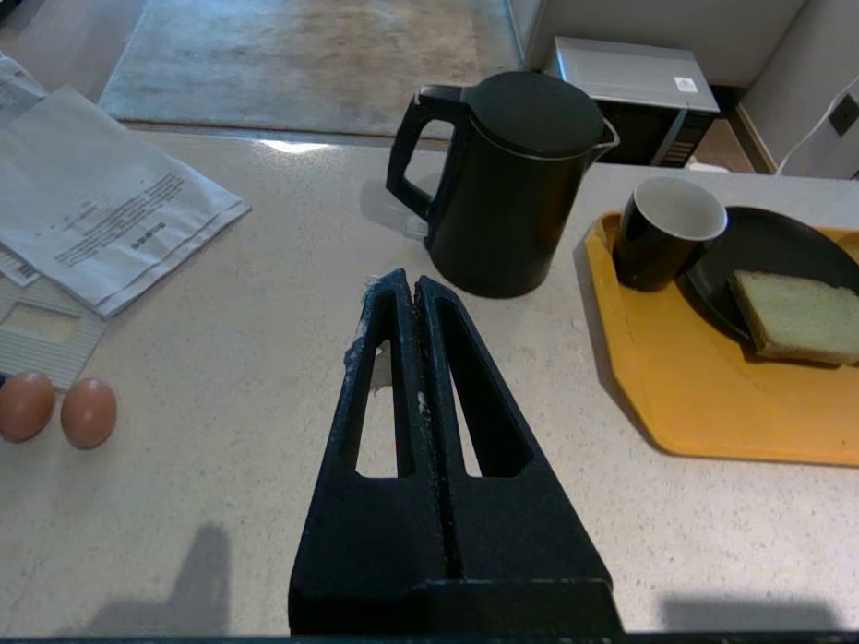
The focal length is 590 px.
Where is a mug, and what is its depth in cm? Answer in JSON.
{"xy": [664, 231], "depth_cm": 57.6}
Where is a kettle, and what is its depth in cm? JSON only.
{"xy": [508, 184], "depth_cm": 52.5}
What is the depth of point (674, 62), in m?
1.917
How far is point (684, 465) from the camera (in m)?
0.532
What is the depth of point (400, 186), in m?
0.622
